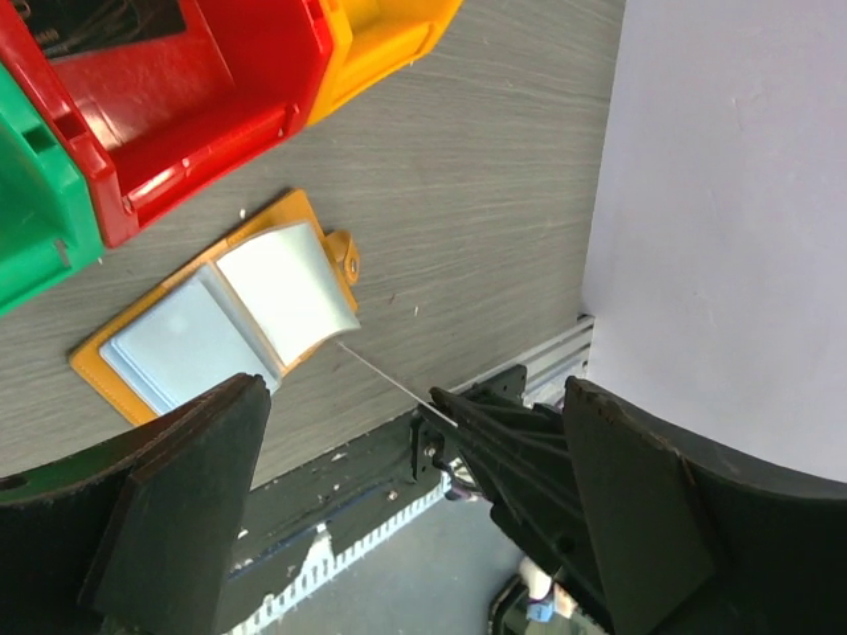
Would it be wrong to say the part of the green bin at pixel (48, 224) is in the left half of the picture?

No

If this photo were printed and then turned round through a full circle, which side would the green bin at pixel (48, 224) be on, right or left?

Left

